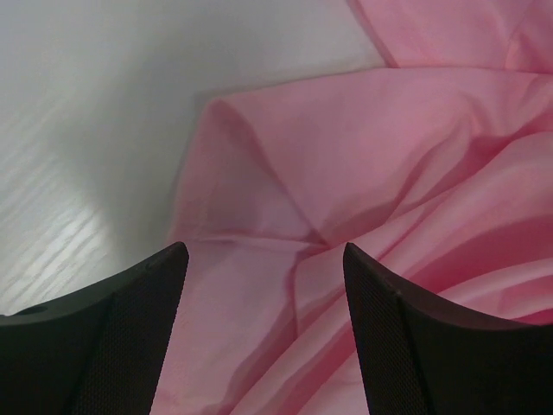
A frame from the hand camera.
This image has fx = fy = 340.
Query: Tell me how far into the scene pixel [78, 313] sits, measured from the camera.
Options: 7.4 centimetres | 5.2 centimetres
Result: 7.4 centimetres
Query: Please tell me the depth of pixel [331, 360] as seen from the camera.
Options: 20.1 centimetres | 127.4 centimetres | 68.9 centimetres | 37.3 centimetres
Result: 20.1 centimetres
Query: Tell me the distance between pixel [482, 257] and pixel [257, 57].
Options: 18.4 centimetres | 10.3 centimetres | 32.7 centimetres | 5.8 centimetres
Result: 18.4 centimetres
Query: farther from camera: pixel [270, 213] than pixel [482, 257]?
Options: Yes | No
Result: No
Query: So how far is pixel [66, 60] from pixel [270, 213]?
Options: 43.7 centimetres | 11.3 centimetres | 5.7 centimetres | 22.2 centimetres
Result: 11.3 centimetres
Query: How much distance separates the camera from pixel [247, 191]?
Options: 17.4 centimetres | 32.6 centimetres
Result: 17.4 centimetres
